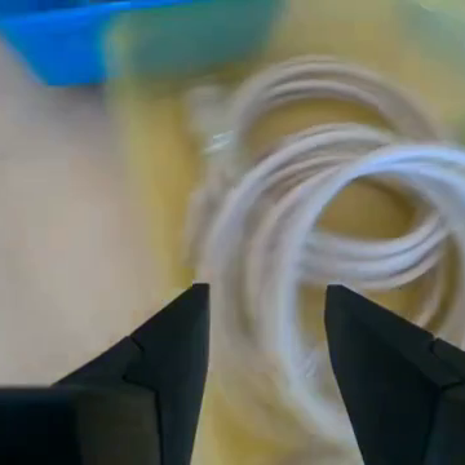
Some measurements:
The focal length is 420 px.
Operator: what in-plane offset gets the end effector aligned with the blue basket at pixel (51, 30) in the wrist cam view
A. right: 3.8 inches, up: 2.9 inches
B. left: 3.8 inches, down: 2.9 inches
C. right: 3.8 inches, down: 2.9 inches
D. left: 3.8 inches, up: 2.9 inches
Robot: D.
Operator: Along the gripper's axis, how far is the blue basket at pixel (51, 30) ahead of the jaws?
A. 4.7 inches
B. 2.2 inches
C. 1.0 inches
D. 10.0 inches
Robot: A.
